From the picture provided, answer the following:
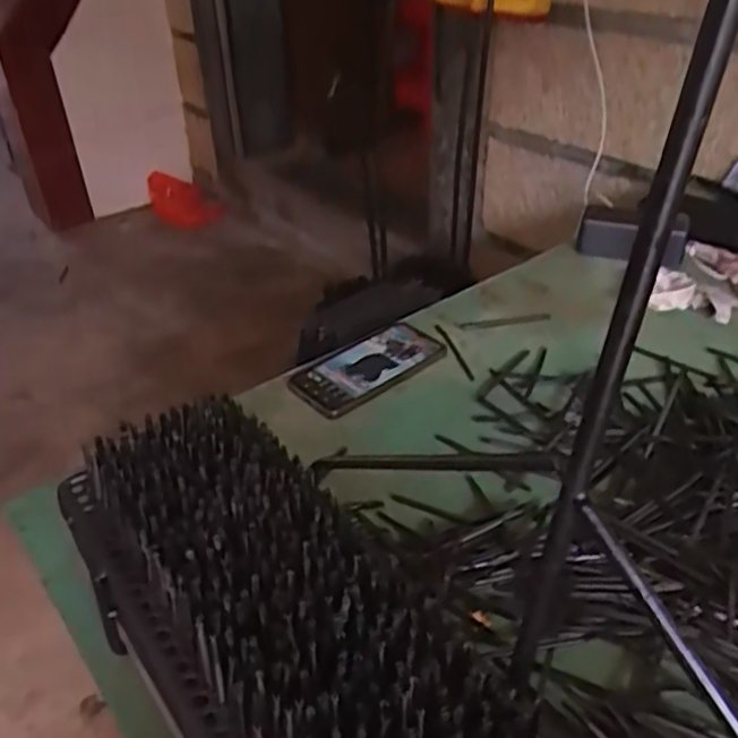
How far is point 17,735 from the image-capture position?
108.9 cm

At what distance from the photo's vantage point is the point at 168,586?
40.1cm

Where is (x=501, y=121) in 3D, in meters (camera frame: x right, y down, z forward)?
(0.270, -0.501, 1.457)

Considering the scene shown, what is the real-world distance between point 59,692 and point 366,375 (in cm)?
78.0

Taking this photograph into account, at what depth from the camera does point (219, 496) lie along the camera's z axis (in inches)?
17.18

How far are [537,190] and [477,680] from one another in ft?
4.38

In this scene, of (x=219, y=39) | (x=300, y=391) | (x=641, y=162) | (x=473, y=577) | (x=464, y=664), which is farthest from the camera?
(x=219, y=39)

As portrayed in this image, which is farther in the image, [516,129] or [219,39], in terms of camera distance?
[219,39]

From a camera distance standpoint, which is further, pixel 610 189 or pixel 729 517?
pixel 610 189

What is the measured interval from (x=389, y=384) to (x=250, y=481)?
30.5cm

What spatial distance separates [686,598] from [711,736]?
0.311ft

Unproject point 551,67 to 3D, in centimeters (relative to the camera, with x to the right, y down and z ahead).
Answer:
(34.3, -56.6, 134.8)

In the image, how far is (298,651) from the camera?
1.152ft

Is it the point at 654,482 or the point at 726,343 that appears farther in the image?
the point at 726,343

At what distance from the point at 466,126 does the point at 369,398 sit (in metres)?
0.77

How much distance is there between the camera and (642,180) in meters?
1.26

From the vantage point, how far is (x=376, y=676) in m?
0.34

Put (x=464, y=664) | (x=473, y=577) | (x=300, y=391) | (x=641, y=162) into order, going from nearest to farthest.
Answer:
(x=464, y=664), (x=473, y=577), (x=300, y=391), (x=641, y=162)

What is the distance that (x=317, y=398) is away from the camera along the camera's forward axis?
2.333ft

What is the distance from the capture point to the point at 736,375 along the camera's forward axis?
728 mm

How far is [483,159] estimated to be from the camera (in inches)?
58.02

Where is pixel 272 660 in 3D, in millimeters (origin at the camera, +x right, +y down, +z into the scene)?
(-47, 140, 346)

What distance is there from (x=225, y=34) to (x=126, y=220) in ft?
2.50
